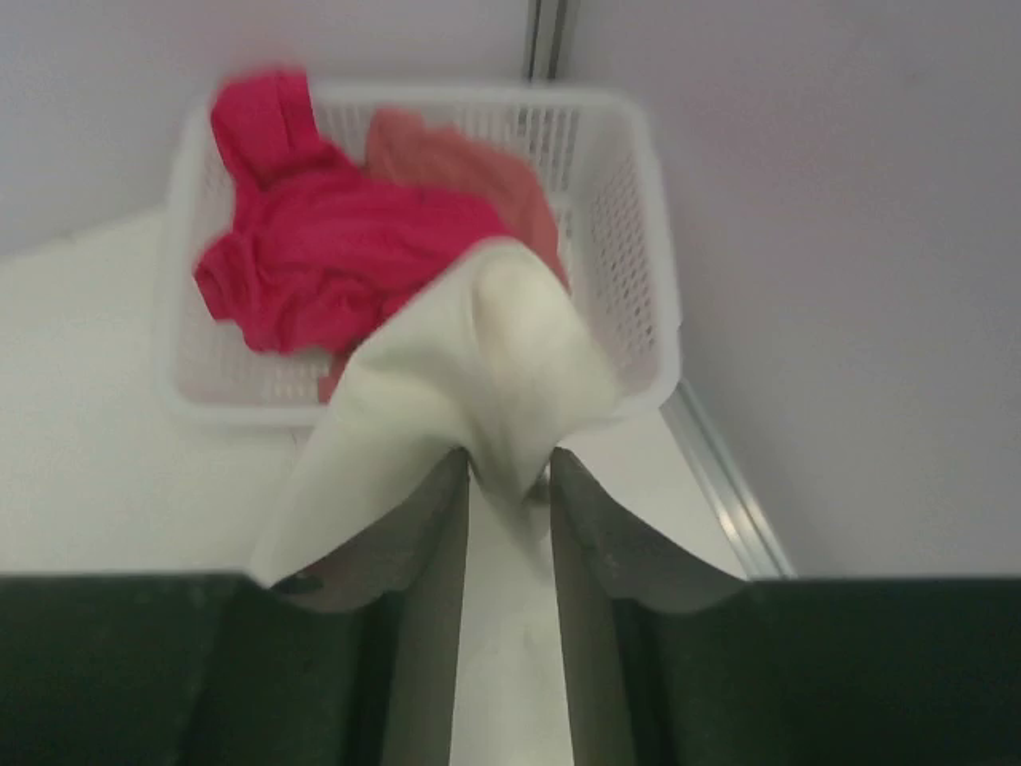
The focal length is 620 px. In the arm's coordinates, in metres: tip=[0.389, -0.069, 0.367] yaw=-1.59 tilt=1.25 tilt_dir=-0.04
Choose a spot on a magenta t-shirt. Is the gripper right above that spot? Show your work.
Magenta t-shirt: pixel (319, 240)
Where the gripper would land: (506, 464)
Error right in the image ≈ -0.124 m
Error up in the image ≈ 0.219 m
Image right, in the arm's axes = (cos(yaw), sin(yaw)) = (cos(-1.59), sin(-1.59)) = (-0.019, -1.000)
Image up, in the arm's axes = (-sin(yaw), cos(yaw)) = (1.000, -0.019)
Move = error right × image right + error up × image up = -0.124 × (-0.019, -1.000) + 0.219 × (1.000, -0.019) = (0.221, 0.120) m
New position = tip + move = (0.389, -0.069) + (0.221, 0.120) = (0.610, 0.051) m
Distance to move = √(0.221² + 0.120²) = 0.251 m
Lined up (within 0.02 m)? 0.251 ≥ 0.02, so no
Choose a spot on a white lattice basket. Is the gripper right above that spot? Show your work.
White lattice basket: pixel (622, 192)
Where the gripper would land: (506, 464)
Error right in the image ≈ 0.101 m
Error up in the image ≈ 0.291 m
Image right, in the arm's axes = (cos(yaw), sin(yaw)) = (cos(-1.59), sin(-1.59)) = (-0.019, -1.000)
Image up, in the arm's axes = (-sin(yaw), cos(yaw)) = (1.000, -0.019)
Move = error right × image right + error up × image up = 0.101 × (-0.019, -1.000) + 0.291 × (1.000, -0.019) = (0.289, -0.107) m
New position = tip + move = (0.389, -0.069) + (0.289, -0.107) = (0.678, -0.176) m
Distance to move = √(0.289² + (-0.107)²) = 0.308 m
Lined up (within 0.02 m)? 0.308 ≥ 0.02, so no
